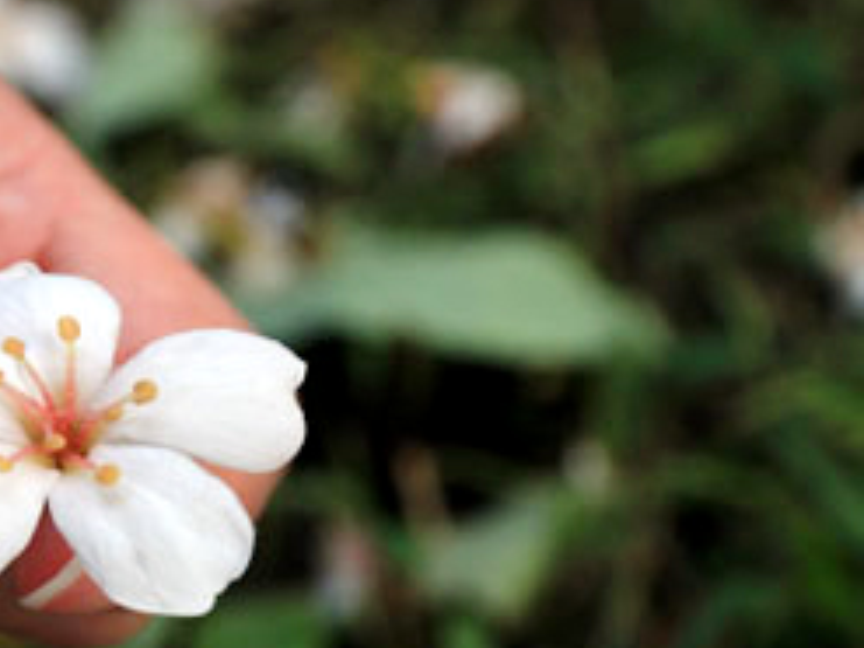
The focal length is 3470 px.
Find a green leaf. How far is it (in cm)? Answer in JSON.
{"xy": [466, 299], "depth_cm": 53.3}
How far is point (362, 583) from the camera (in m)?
0.516
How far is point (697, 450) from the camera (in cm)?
53.3
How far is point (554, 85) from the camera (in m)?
0.605
